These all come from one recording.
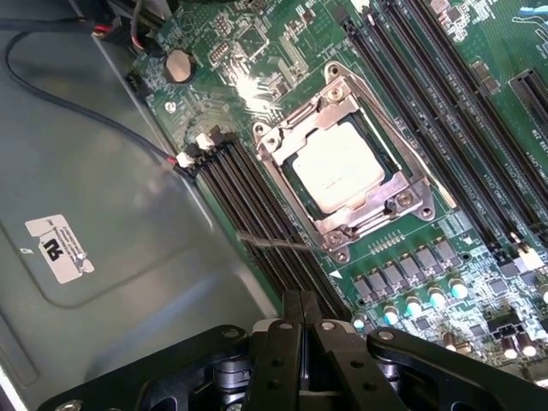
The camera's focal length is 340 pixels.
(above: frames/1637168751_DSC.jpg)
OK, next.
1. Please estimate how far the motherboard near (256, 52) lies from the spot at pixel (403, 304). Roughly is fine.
7 inches
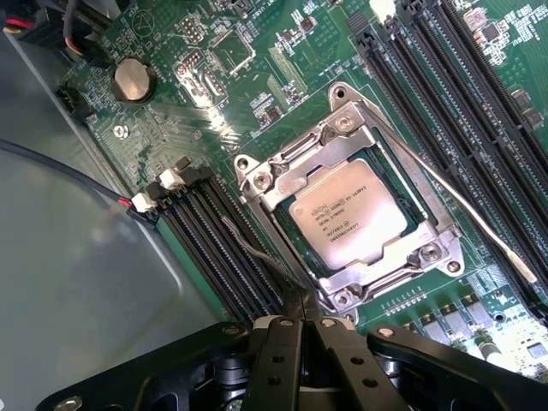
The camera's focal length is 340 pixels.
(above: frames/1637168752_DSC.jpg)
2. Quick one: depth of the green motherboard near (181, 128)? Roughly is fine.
7 inches
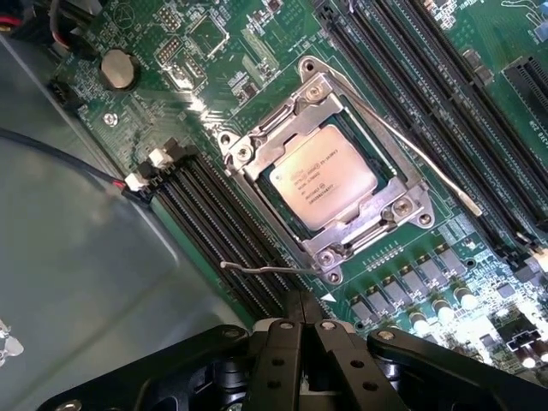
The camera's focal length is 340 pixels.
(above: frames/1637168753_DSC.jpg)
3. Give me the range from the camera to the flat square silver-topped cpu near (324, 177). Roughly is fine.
6 inches
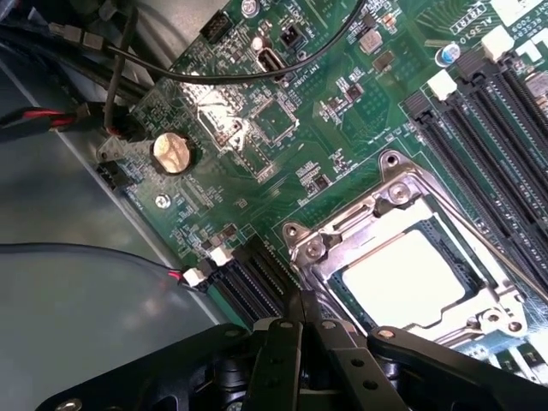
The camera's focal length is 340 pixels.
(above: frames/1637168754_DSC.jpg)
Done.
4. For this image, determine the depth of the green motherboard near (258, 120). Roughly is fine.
6 inches
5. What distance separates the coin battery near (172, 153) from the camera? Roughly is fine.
6 inches
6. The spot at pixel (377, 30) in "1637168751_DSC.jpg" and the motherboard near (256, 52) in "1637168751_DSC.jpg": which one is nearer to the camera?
the spot at pixel (377, 30) in "1637168751_DSC.jpg"
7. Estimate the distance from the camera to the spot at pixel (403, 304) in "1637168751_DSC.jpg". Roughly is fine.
8 inches
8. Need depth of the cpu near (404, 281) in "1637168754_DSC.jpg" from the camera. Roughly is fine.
6 inches
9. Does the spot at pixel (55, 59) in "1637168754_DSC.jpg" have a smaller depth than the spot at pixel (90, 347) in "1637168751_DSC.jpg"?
no
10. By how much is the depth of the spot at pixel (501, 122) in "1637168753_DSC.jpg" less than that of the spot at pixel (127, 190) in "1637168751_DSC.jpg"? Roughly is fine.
2 inches
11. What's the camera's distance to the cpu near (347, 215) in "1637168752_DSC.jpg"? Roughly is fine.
6 inches
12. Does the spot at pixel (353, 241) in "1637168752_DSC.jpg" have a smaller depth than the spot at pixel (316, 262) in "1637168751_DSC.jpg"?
yes
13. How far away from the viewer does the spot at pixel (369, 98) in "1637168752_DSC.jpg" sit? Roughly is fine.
6 inches
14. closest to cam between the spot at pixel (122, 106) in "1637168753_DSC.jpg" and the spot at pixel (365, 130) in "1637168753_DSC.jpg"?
the spot at pixel (365, 130) in "1637168753_DSC.jpg"
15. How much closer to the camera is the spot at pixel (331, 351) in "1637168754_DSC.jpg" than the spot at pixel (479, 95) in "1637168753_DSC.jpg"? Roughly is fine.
2 inches
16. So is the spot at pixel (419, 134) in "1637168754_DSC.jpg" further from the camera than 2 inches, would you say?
yes
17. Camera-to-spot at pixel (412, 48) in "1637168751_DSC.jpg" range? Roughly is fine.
7 inches
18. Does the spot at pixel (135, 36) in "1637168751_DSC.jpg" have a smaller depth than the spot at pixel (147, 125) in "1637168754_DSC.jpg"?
no
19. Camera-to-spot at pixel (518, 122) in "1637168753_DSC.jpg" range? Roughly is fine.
6 inches
